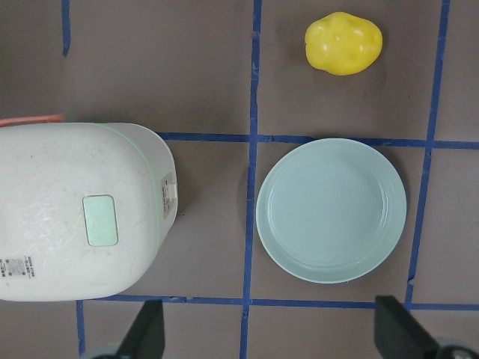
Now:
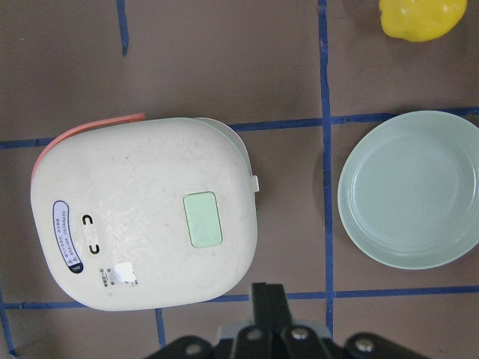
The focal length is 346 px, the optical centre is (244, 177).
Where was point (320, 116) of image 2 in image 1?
[248, 133]
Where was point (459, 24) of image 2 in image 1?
[378, 62]
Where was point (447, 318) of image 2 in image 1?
[353, 332]
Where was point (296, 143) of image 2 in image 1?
[223, 156]
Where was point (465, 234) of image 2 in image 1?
[371, 255]
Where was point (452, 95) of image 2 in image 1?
[368, 126]
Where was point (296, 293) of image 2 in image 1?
[214, 298]
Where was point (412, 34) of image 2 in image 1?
[330, 67]
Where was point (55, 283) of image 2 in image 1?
out of view
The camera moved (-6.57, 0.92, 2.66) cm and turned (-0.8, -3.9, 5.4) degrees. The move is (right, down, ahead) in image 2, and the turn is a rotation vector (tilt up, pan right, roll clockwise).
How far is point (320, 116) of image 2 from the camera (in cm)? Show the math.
Same point in image 1: (248, 133)
Lens distortion: small
Without the rotation = (248, 133) rotated by (0.8, 3.9, -5.4) degrees = (267, 127)
Parallax in x = 267 - 320 = -53 px
Pixels from centre = 267 - 244 = 23 px
Depth = (focal length · move right - pixels from centre · move ahead) / parallax = (346 · (-6.57) - 23 · 2.66) / (-53) = (-2273.22 - 61.18) / (-53) = -2334.4 / (-53) = 44.0 cm
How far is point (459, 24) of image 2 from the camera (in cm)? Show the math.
Same point in image 1: (378, 62)
Lens distortion: small
Without the rotation = (378, 62) rotated by (0.8, 3.9, -5.4) degrees = (394, 40)
Parallax in x = 394 - 459 = -65 px
Pixels from centre = 394 - 244 = 150 px
Depth = (focal length · move right - pixels from centre · move ahead) / parallax = (346 · (-6.57) - 150 · 2.66) / (-65) = (-2273.22 - 399) / (-65) = -2672.22 / (-65) = 41.1 cm
